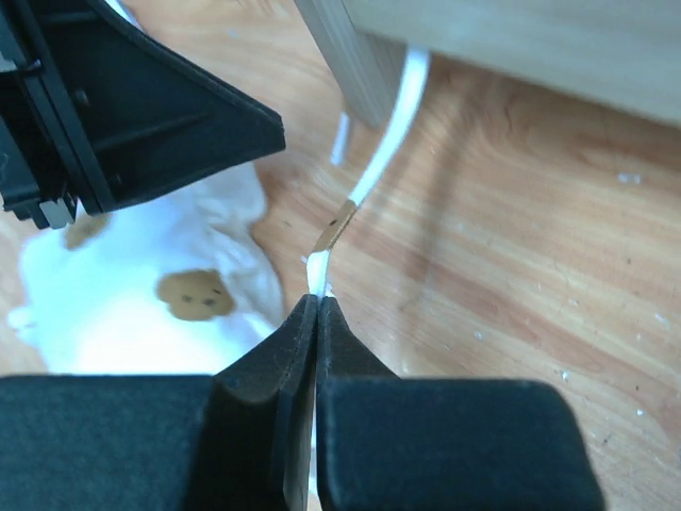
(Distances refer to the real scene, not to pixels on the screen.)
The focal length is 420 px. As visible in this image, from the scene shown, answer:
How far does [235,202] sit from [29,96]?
0.401 ft

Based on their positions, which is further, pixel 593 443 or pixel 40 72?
pixel 593 443

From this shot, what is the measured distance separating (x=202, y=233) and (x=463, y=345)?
0.148m

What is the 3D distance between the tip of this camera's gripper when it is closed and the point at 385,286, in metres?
0.080

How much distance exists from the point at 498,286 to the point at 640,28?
0.121m

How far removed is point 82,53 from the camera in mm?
135

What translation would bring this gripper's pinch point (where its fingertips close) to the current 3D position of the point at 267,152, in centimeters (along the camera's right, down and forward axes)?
(-2.5, -6.4, 3.6)

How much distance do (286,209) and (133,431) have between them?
0.232 m

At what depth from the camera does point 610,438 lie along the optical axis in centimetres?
17.0

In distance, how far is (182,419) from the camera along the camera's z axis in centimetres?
3.1

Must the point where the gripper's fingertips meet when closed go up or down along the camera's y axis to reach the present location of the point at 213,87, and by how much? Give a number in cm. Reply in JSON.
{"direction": "up", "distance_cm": 8.4}

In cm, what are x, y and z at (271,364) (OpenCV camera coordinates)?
(-1.3, 2.3, 8.5)

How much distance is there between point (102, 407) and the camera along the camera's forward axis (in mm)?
32

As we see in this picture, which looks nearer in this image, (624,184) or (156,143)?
(156,143)

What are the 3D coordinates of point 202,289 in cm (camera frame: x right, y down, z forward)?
(-6.6, 1.8, 20.3)

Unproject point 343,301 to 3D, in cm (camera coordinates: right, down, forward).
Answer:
(0.3, 2.7, 22.8)

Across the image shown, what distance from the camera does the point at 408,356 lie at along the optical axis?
20.7cm

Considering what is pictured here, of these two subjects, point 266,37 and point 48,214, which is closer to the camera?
point 48,214

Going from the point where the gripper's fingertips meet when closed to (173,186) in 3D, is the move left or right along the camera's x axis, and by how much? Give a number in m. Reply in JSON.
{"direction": "left", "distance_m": 0.058}

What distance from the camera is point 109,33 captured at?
137 mm

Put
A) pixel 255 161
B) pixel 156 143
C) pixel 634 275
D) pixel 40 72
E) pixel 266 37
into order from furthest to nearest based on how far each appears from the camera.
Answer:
pixel 266 37 → pixel 255 161 → pixel 634 275 → pixel 156 143 → pixel 40 72

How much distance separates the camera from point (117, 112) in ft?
0.483

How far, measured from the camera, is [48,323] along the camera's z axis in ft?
0.689

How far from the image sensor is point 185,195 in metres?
0.236

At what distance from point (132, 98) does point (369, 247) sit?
135 mm

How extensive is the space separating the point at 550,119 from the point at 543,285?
0.295 feet

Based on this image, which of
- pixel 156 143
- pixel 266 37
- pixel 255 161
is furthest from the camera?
pixel 266 37
